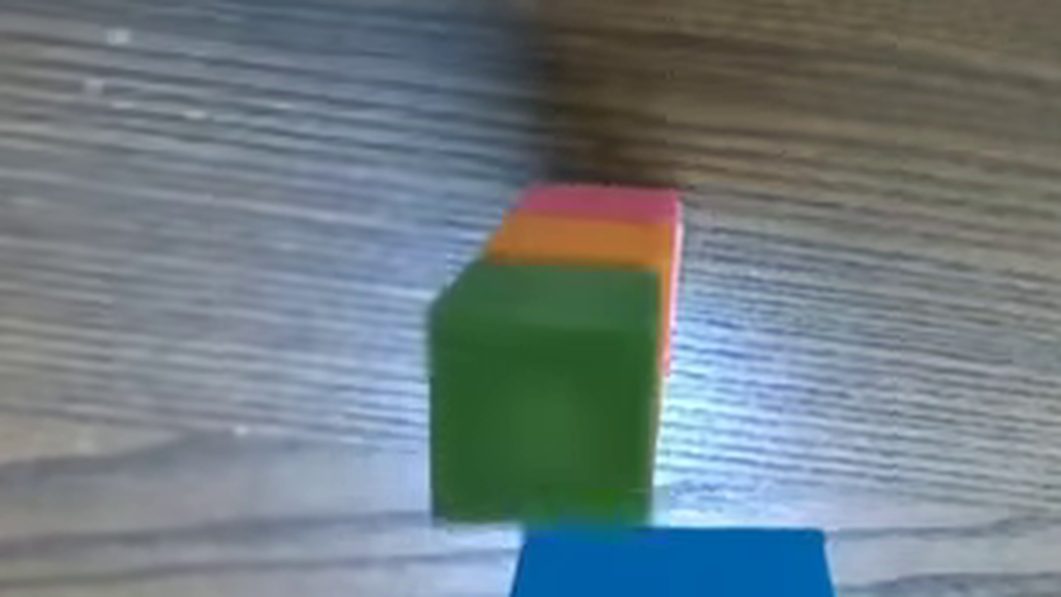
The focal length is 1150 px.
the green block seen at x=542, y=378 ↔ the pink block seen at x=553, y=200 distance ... 67mm
